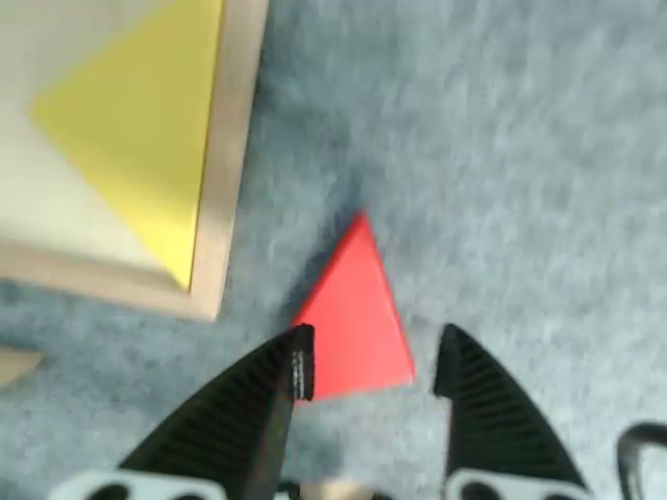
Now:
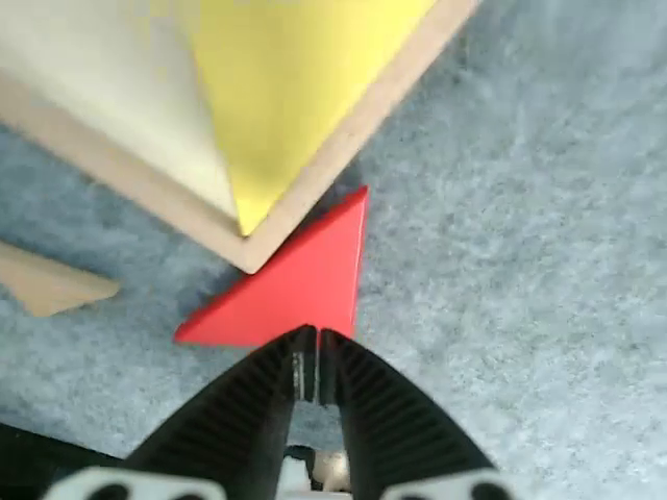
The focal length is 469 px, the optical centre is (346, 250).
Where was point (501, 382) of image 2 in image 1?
hidden
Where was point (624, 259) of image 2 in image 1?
[527, 220]
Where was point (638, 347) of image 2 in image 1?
[584, 310]
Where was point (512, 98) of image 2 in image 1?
[334, 84]
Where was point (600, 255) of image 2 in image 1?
[499, 221]
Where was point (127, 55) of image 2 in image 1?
out of view
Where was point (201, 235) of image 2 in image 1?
[87, 292]
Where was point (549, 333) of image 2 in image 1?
[481, 315]
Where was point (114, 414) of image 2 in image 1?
hidden
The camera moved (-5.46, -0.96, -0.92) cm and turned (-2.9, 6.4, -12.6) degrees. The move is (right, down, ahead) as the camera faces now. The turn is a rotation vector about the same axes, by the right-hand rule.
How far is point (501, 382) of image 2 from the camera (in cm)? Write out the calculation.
Match in image 1: hidden, so can't triangulate
Depth ≈ 19.6 cm
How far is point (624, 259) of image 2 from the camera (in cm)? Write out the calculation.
Match in image 1: (527, 220)
Lens distortion: small
Without the rotation = (527, 220) rotated by (2.9, -6.4, 12.6) degrees = (474, 231)
Disparity in x = 474 - 624 = -150 px
Pixels from centre = 474 - 346 = 128 px
Depth = (focal length × move right - pixels from centre × move ahead) / disparity = (469 × (-5.46) - 128 × (-0.92)) / (-150) = (-2560.74 - (-117.76)) / (-150) = -2442.98 / (-150) = 16.3 cm
